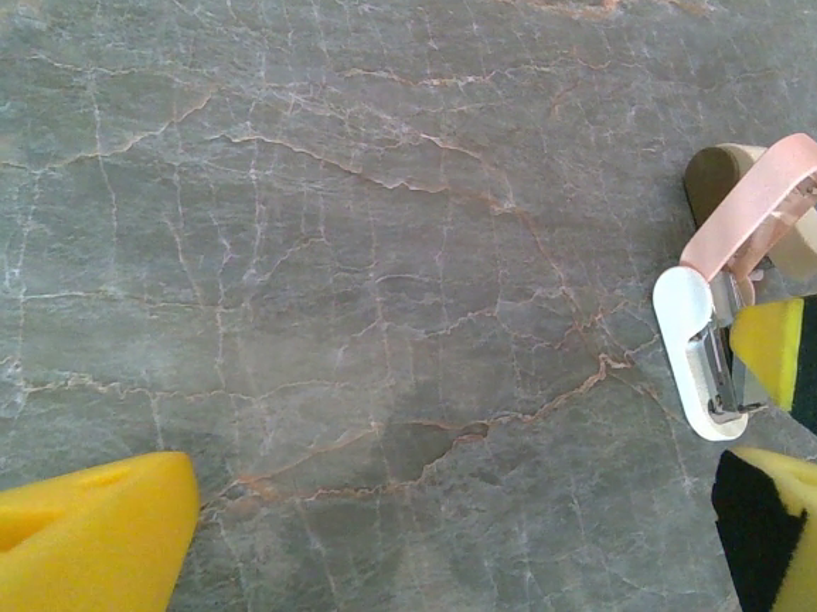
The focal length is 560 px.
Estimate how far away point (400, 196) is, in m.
0.186
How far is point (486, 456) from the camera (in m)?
0.171
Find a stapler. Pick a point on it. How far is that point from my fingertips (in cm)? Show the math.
Where the fingertips would meet: at (453, 479), depth ≈ 9.4 cm
Stapler: at (700, 293), depth ≈ 20.1 cm
Forward = object depth - fingertip depth = 20.1 - 9.4 = 10.7 cm
Right of the fingertips ≈ 9.1 cm
Down from the fingertips ≈ -2.7 cm
Distance = √(forward² + right² + down²) = √(10.7² + 9.1² + (-2.7)²) = 14.3 cm
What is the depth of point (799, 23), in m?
0.355
